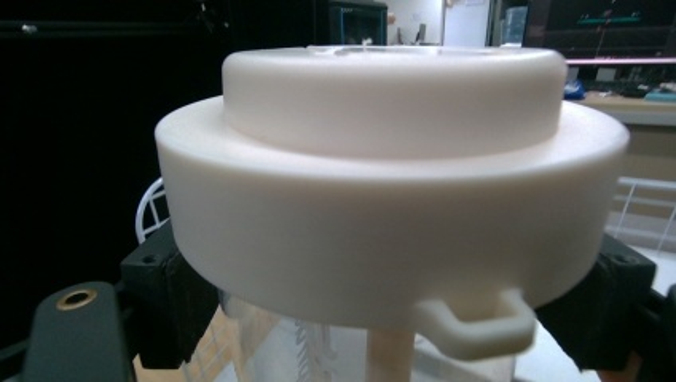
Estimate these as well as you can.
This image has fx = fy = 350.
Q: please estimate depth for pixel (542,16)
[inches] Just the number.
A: 60.3
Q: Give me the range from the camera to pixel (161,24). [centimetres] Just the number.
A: 109.4
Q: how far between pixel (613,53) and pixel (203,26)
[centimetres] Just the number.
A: 169.3
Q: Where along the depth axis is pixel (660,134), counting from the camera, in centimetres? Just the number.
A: 119.5
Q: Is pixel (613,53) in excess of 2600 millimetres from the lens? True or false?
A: false
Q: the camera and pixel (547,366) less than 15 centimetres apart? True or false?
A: false
